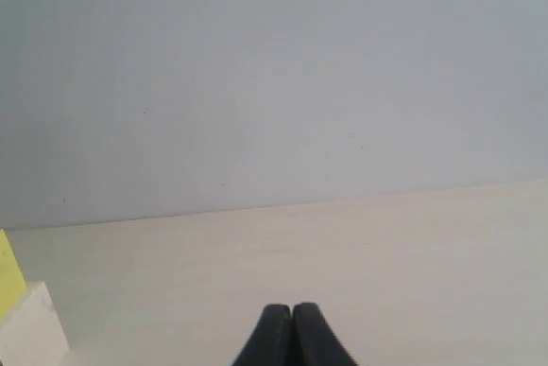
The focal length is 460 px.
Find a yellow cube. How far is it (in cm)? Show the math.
Position in the image: (5, 281)
Edges: (5, 235), (5, 314)
Apparent span = 314 - 235 = 79 px
Physical span: about 6.5 cm
Distance = focal length * physical span / apparent span = 460 * 6.5 / 79 = 37.8 cm
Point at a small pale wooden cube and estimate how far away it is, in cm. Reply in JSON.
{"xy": [25, 347], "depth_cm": 39.7}
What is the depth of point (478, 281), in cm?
49.4
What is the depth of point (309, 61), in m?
0.627
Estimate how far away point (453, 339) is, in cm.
41.9
